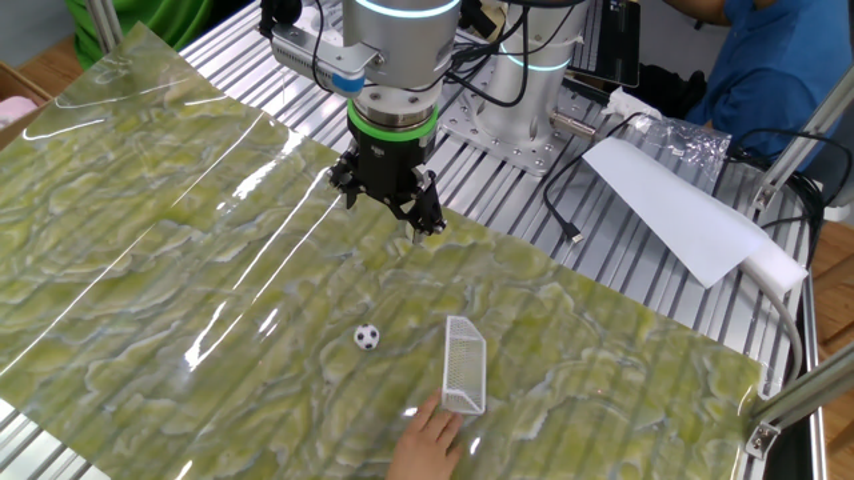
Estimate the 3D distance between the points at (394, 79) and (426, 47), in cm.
4.0
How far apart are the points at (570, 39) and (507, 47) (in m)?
0.105
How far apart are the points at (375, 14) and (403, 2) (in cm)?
2.9
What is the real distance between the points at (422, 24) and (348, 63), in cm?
8.2
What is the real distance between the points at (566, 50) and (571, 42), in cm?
1.5
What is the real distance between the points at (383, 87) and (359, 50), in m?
0.037
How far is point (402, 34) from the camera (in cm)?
47.9
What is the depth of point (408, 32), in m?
0.484
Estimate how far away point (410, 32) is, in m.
0.485
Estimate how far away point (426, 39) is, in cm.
48.9
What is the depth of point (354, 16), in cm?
48.4
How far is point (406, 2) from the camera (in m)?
0.453
